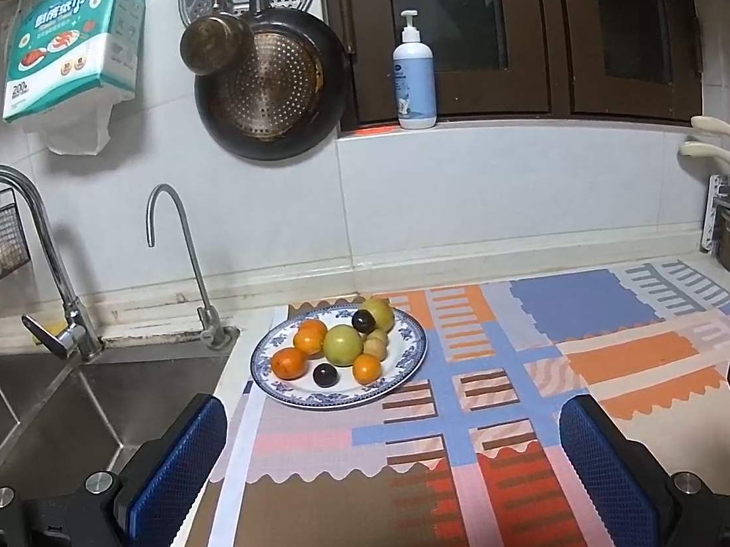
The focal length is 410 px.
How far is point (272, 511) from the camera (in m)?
0.290
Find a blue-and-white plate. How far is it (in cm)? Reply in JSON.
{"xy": [406, 345], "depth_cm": 48.7}
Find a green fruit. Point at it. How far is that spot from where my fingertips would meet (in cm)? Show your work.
Where the fingertips would meet: pixel (392, 388), depth: about 13.1 cm
Green fruit: pixel (344, 345), depth: about 45.6 cm
Forward = object depth - fingertip depth = 45.6 - 13.1 = 32.5 cm
Right of the fingertips: about -5.5 cm
Down from the fingertips: about 3.7 cm
Total distance = sqrt(forward^2 + right^2 + down^2) = sqrt(32.5^2 + (-5.5)^2 + 3.7^2) = 33.2 cm
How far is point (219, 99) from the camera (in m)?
0.479
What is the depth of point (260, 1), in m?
0.441
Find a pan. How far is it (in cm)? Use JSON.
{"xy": [278, 103], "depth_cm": 48.9}
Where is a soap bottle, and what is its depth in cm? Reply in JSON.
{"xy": [414, 58], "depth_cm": 51.8}
